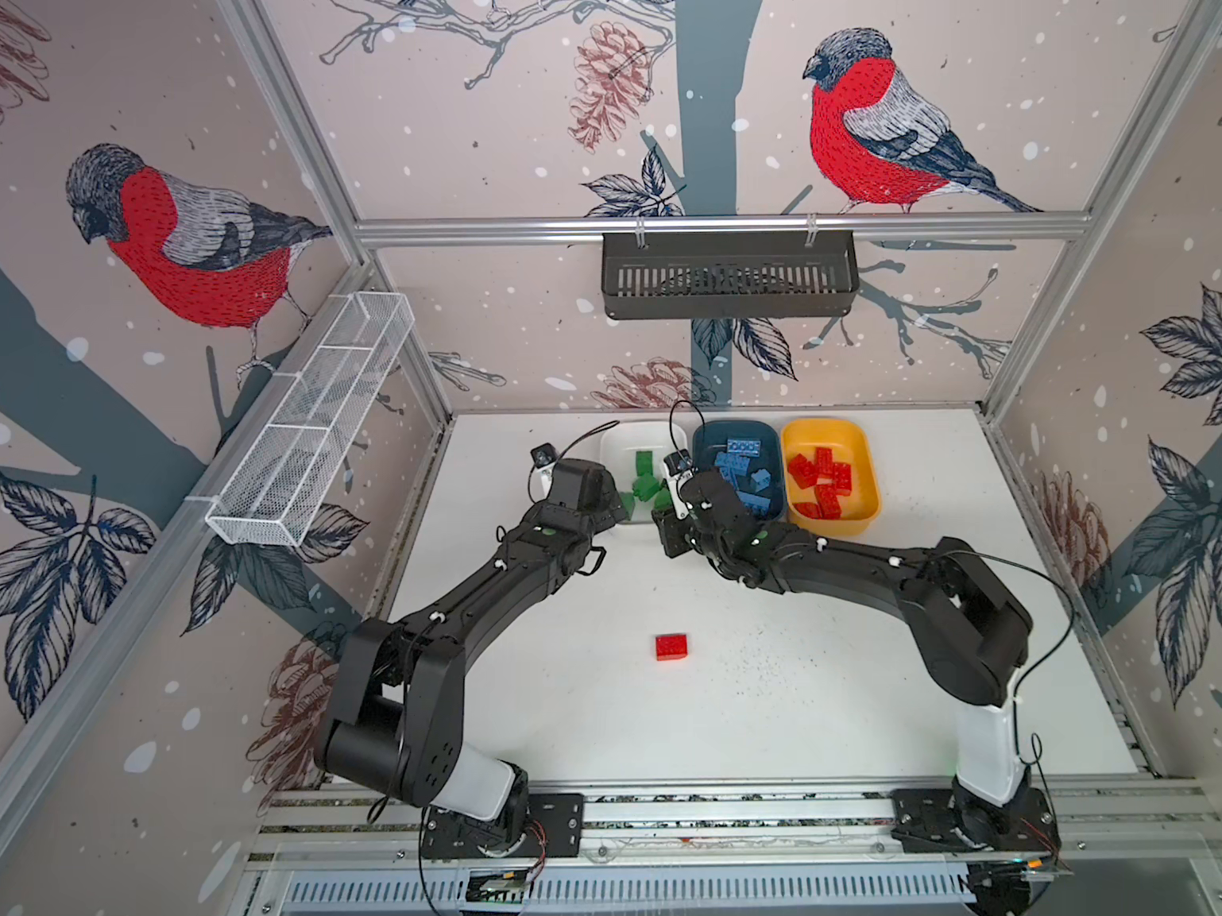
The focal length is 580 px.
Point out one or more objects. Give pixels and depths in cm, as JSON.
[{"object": "red lego", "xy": [670, 647], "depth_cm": 89.3}, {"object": "blue lego upper pile", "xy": [752, 448], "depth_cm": 115.2}]
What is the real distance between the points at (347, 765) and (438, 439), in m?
0.90
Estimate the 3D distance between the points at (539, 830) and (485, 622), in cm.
39.5
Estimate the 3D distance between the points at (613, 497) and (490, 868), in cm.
49.2
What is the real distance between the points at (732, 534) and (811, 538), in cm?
10.6
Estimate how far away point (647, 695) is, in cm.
85.9
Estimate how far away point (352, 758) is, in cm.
44.1
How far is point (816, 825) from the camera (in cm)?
75.7
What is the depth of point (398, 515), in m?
1.13
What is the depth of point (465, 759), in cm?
54.9
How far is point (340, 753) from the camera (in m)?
0.45
